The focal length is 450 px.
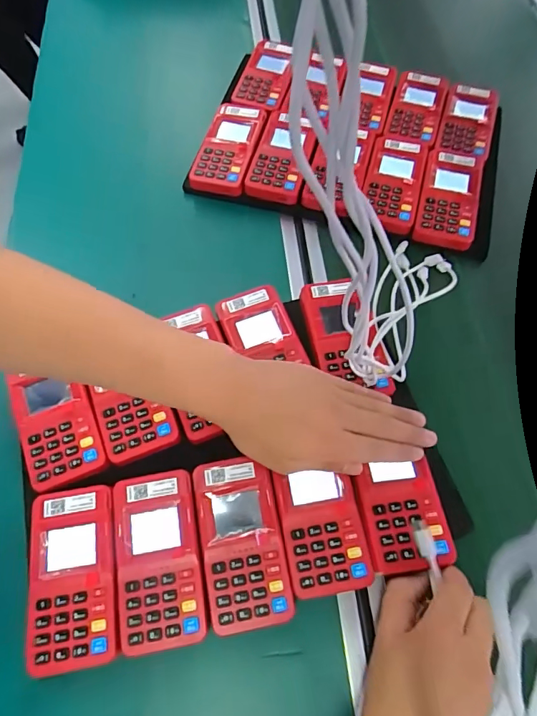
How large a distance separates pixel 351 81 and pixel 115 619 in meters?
0.354

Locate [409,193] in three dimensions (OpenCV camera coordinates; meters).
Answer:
(0.145, -0.169, 0.463)

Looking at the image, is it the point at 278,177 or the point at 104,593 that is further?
the point at 278,177

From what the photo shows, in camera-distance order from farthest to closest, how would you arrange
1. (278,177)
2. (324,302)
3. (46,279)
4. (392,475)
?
(278,177) > (324,302) > (392,475) > (46,279)

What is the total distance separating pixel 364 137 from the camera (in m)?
0.496

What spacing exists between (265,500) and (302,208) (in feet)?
1.017

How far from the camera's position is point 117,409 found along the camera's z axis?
38.6 cm

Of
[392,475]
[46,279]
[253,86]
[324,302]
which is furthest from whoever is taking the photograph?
[253,86]

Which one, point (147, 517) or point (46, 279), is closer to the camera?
point (46, 279)

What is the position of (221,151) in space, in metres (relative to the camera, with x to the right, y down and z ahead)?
(-0.052, -0.230, 0.502)

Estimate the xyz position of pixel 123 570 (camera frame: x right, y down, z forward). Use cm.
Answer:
(-10.7, 15.6, 33.2)

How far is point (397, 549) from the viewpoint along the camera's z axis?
1.066ft

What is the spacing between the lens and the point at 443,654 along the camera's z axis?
0.898 feet

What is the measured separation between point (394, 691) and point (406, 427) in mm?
172

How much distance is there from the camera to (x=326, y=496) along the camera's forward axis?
0.349 metres

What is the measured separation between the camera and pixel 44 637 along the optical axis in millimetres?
316

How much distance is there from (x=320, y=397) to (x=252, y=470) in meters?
0.081

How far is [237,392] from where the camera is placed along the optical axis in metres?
0.310

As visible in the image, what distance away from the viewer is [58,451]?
1.224 ft

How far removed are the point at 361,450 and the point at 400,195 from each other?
0.909 feet

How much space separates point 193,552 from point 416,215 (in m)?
0.376

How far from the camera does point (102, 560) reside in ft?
1.100

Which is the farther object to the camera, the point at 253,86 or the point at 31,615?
the point at 253,86
